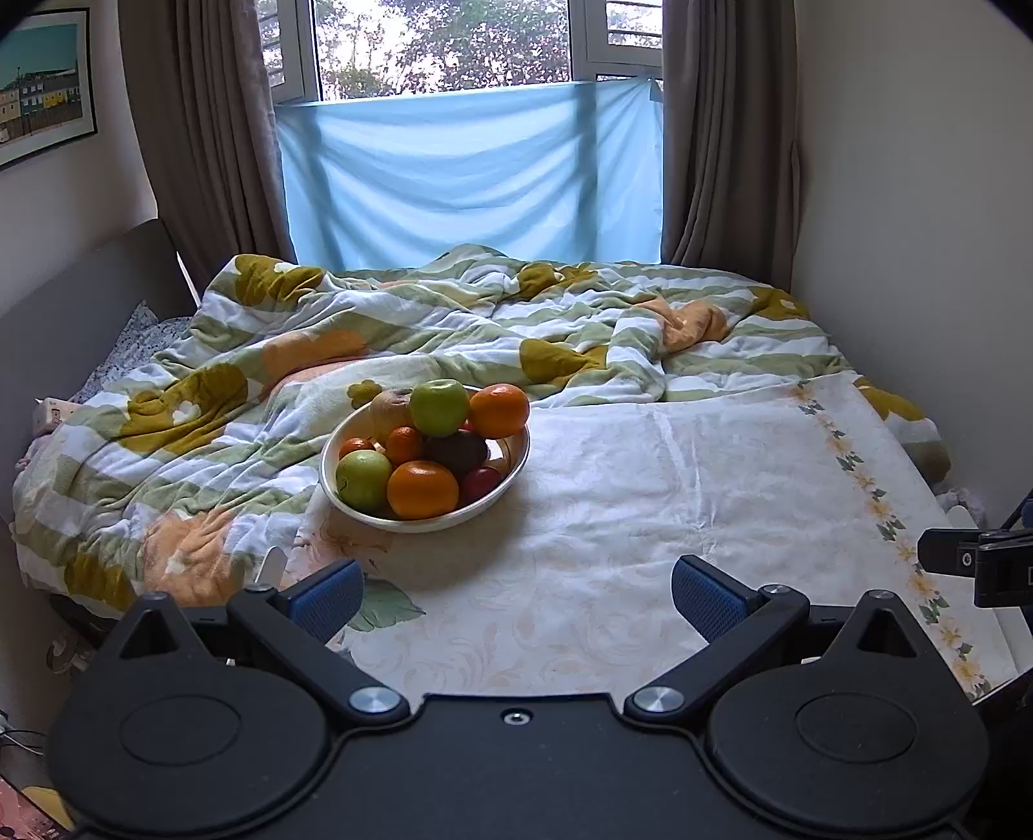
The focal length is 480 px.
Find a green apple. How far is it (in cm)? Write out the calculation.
Pixel: (439, 404)
Edges: (409, 408), (468, 408)
Apparent size = 468 - 409 = 59 px
Actual size: about 5.0 cm
Distance from the camera = focal length * actual size / apparent size = 480 * 5.0 / 59 = 40.7 cm
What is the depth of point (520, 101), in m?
1.225
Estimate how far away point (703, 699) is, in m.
0.061
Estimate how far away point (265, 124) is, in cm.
104.6
